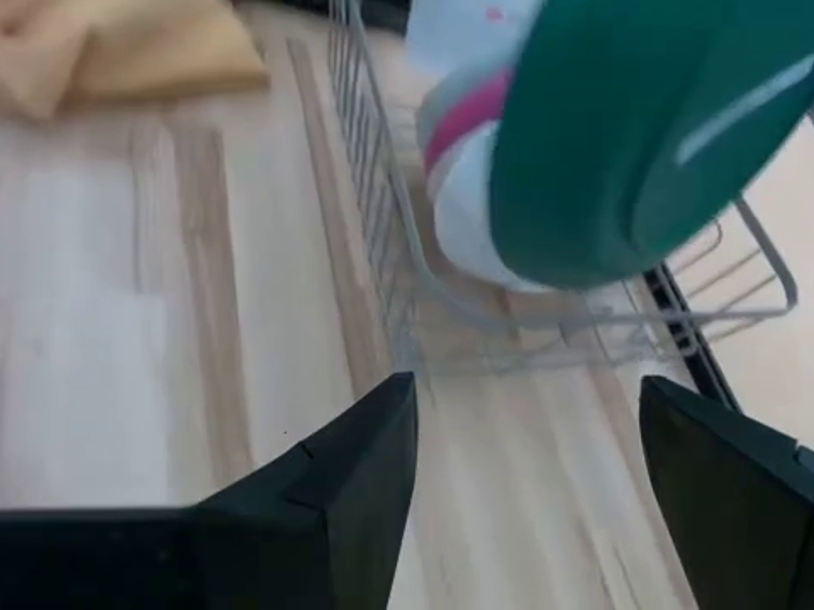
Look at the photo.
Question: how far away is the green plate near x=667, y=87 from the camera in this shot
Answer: 19.1 centimetres

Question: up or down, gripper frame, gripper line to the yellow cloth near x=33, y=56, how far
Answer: Up by 8.3 centimetres

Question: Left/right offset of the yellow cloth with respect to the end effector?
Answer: Left by 30.9 centimetres

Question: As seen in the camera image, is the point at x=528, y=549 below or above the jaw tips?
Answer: Below

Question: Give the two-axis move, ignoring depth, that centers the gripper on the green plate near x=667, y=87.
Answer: Right by 5.2 centimetres, up by 6.0 centimetres

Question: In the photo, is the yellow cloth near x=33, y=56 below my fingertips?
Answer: No

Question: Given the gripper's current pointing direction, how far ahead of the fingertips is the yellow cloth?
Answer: 29.4 centimetres

